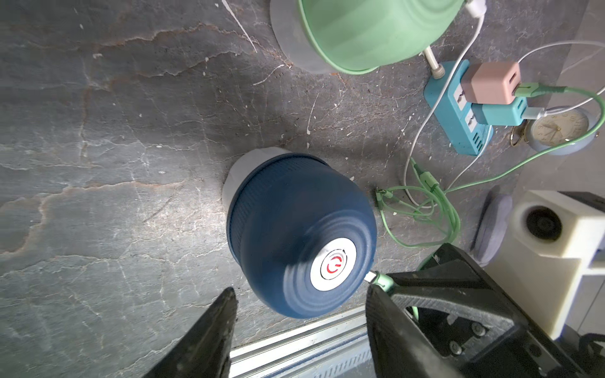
Along the gripper's pointing direction, the teal cube charger at 490,114 lies ahead of the fingertips by 22.4cm.
To line the gripper up with the teal cube charger at 490,114 in its own frame, it must move 3.4cm up.
The teal power strip at 465,131 is located 33.1cm from the end effector's fingertips.
The left-right offset of the teal cube charger at 490,114 with respect to the end effector is 25.0cm to the right.
